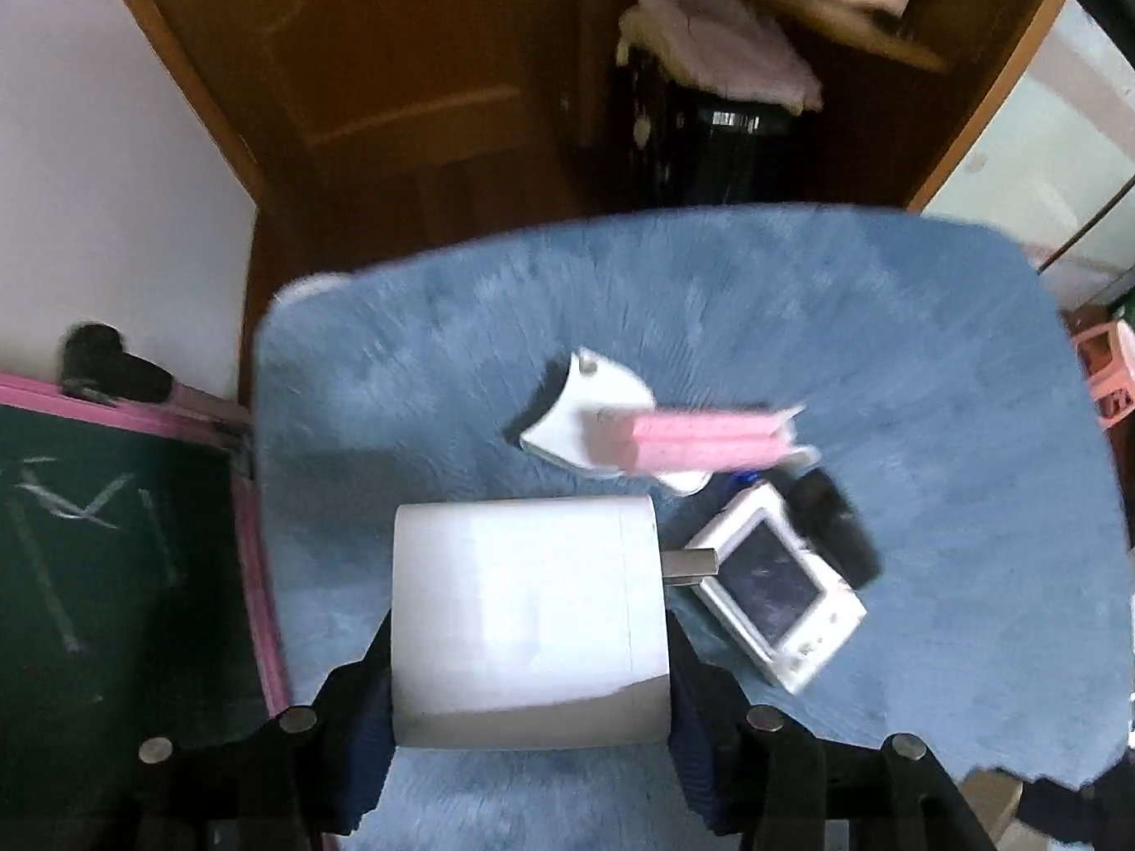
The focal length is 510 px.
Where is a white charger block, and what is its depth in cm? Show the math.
Pixel: (528, 611)
Edge pixels: (391, 629), (664, 619)
Apparent size = √((664 - 391)² + (629 - 619)²) = 273 px
Physical size ≈ 5.1 cm
Depth = focal length · physical size / apparent size = 510 · 5.1 / 273 = 9.5 cm
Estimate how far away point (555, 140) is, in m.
1.066
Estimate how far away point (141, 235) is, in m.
0.588
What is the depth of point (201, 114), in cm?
69.5
